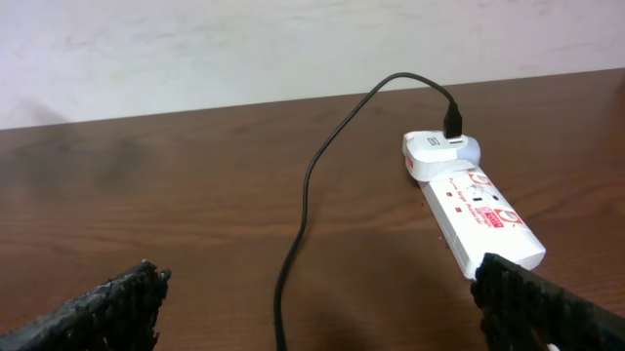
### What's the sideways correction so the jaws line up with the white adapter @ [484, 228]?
The lateral shift required before the jaws line up with the white adapter @ [484, 228] is 147 mm right.

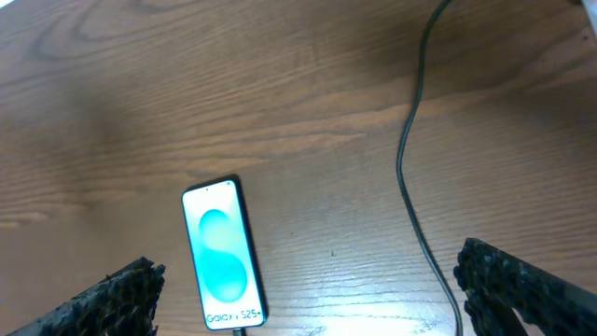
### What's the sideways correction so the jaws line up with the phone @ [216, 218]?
The lateral shift required before the jaws line up with the phone is 89 mm left.

